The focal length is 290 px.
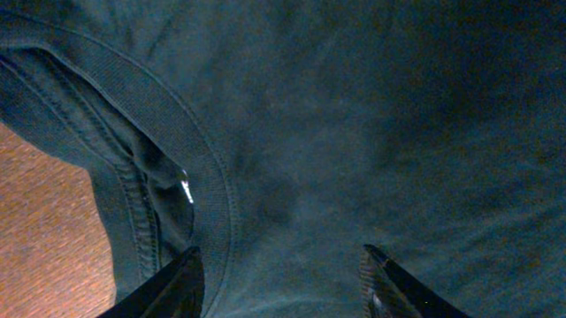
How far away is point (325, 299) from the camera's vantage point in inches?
5.27

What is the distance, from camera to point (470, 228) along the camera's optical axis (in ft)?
0.412

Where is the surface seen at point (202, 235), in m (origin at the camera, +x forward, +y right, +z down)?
(0.129, -0.037, 0.034)

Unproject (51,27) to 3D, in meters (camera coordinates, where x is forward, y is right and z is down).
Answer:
(0.113, -0.093, -0.053)

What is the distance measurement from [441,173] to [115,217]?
0.145 metres

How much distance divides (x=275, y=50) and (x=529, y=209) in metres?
0.127

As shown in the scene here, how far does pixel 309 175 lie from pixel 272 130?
25mm

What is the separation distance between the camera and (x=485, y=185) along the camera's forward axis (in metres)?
0.121

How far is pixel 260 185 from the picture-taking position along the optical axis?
12.6 centimetres

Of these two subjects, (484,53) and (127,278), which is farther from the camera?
(127,278)

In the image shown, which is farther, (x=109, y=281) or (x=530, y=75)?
(x=109, y=281)

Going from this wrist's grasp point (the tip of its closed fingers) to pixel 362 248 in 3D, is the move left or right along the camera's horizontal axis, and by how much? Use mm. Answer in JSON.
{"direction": "right", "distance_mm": 37}

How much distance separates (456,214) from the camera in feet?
0.408

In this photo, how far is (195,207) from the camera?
0.418 ft

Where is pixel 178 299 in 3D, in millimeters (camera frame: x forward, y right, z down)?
(74, -27, 36)

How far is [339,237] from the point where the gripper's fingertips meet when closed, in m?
0.043

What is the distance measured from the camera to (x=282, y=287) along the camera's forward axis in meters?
0.134

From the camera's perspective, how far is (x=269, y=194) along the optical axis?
126 millimetres

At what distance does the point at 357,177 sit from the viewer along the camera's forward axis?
12.3 cm

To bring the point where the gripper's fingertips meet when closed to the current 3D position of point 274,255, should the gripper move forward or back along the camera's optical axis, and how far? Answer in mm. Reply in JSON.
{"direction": "forward", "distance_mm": 36}

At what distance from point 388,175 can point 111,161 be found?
0.119 metres

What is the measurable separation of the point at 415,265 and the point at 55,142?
6.62 inches

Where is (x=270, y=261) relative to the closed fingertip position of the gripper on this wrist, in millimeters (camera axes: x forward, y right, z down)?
(36, -5, 13)

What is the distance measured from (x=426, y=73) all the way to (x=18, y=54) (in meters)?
0.164
